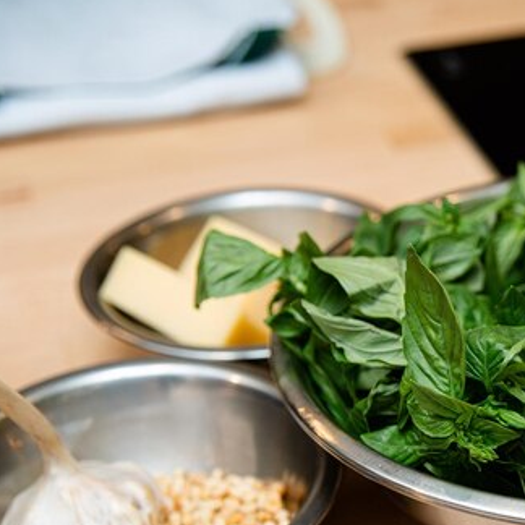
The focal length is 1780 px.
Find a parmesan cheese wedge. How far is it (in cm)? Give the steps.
Pixel: (177, 295)
Opposite edges: (104, 281), (268, 308)
Size in the image = √((268 − 104)² + (308 − 281)²) = 166 px
Actual size ≈ 7.5 cm
Distance from the camera = focal length × actual size / size in the image = 1780 × 7.5 / 166 = 80.4 cm
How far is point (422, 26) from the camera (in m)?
1.162
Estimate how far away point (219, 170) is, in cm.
98.8
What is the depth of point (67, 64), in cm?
104.8
